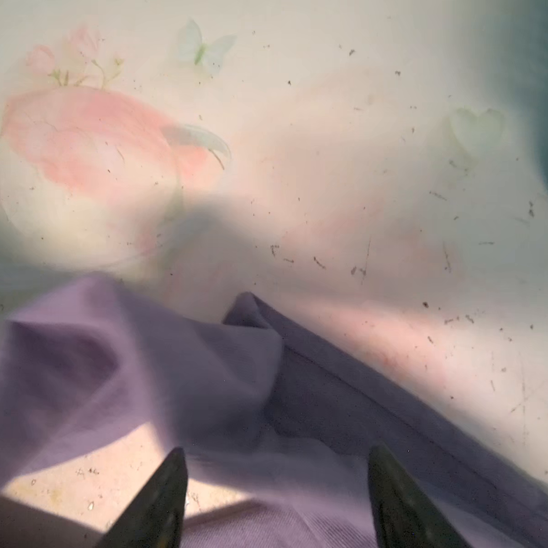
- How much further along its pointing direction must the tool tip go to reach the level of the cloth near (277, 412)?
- 7.5 centimeters forward.
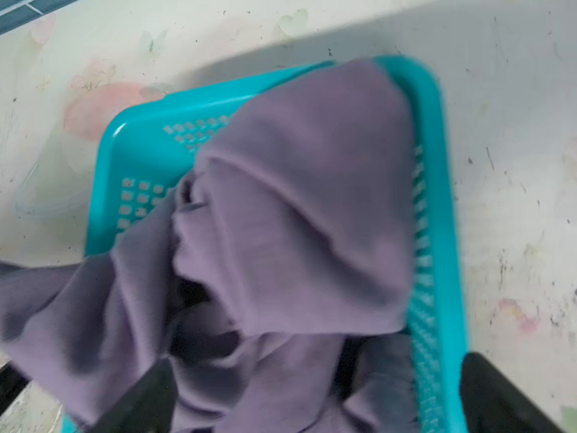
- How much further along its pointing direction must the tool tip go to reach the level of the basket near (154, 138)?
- 21.6 centimeters forward.
